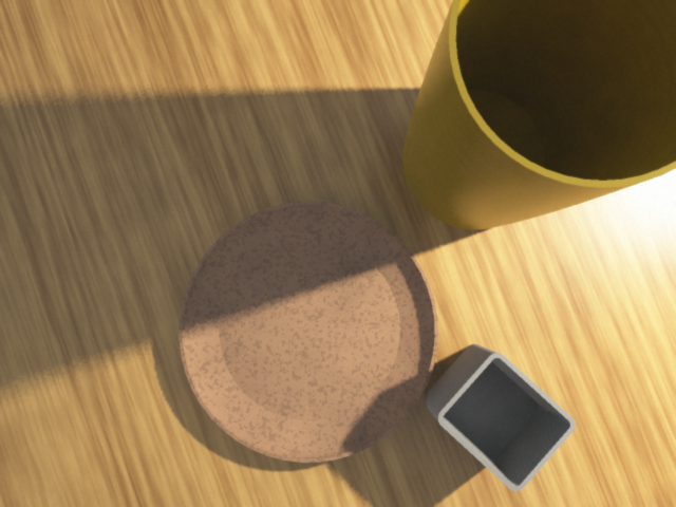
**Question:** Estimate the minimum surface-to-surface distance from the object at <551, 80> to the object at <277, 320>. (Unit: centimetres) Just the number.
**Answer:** 3.2

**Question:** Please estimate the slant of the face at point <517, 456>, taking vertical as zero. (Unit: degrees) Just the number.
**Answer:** 0

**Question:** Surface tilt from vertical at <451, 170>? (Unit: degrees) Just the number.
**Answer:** 1

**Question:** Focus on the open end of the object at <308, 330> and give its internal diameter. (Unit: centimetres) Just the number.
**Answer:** 18.5

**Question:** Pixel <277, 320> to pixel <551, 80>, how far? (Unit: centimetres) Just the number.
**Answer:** 25.8

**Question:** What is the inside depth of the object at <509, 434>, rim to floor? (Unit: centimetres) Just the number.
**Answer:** 5.8

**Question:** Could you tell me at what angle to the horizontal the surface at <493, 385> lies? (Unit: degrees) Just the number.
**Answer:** 0

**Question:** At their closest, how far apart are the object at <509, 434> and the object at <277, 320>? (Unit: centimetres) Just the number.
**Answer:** 0.6

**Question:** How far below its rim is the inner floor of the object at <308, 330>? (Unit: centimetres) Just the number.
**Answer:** 1.4

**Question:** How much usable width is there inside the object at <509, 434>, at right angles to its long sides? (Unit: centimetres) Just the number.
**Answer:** 5.5

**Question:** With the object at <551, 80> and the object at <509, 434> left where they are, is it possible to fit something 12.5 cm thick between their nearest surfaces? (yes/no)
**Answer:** no

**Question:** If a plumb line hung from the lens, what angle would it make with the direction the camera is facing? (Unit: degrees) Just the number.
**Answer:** 4

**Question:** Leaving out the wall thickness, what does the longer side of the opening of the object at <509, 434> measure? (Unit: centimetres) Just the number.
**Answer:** 6.5

